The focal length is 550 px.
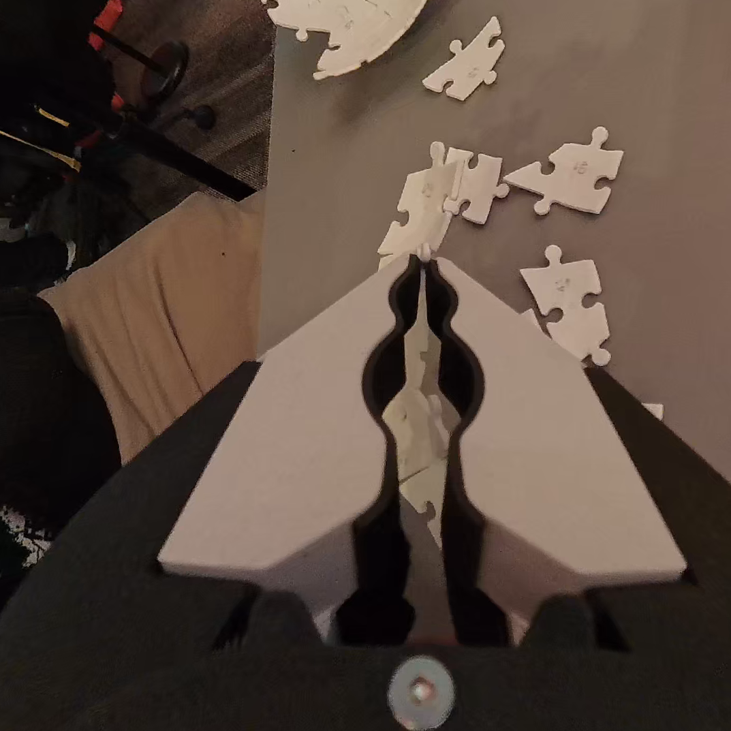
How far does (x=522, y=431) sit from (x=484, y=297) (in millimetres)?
38

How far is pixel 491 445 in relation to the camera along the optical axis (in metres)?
0.08

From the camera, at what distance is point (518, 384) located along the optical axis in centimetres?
9.0

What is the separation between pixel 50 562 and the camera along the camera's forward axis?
0.231ft

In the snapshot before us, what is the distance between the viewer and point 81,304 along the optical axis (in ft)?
1.37

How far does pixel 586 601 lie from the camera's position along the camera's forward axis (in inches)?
2.44

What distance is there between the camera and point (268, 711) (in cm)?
5.2

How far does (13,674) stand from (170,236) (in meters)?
0.38

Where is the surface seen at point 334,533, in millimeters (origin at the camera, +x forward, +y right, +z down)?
(70, -3, 20)

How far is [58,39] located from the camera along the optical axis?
331mm

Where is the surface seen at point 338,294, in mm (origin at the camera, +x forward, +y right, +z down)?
(251, -11, -34)

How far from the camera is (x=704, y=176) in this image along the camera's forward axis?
15.9 cm

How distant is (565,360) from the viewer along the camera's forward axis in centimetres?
9.4

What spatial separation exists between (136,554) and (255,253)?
0.32m

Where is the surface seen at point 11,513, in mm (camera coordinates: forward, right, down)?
(296, -170, 69)
